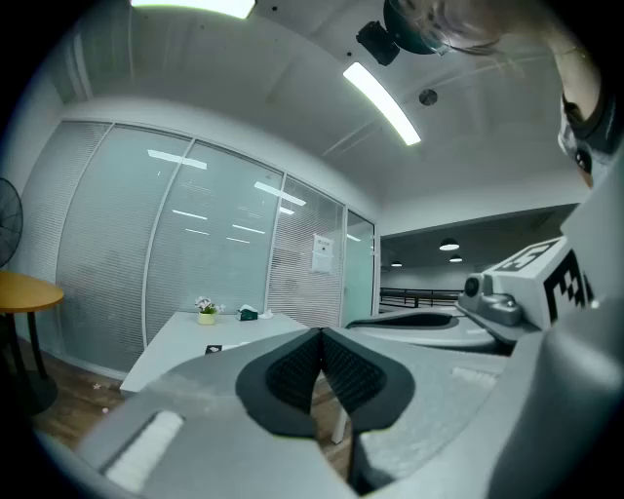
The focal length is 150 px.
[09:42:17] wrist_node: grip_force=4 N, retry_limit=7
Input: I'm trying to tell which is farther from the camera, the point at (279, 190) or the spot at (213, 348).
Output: The point at (279, 190) is deeper.
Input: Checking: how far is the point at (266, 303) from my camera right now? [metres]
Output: Somewhere near 1.33 meters.
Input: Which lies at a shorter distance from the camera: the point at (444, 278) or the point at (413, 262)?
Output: It's the point at (444, 278).
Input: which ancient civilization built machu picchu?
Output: machu picchu was built by the inca.
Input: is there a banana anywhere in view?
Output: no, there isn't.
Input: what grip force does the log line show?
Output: 4 N
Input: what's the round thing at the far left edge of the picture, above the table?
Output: it's a fan with a wire cage.
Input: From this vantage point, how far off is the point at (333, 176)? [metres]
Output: It's 2.11 meters away.
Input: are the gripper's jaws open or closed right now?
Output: the gripper looks closed, with its tips touching.
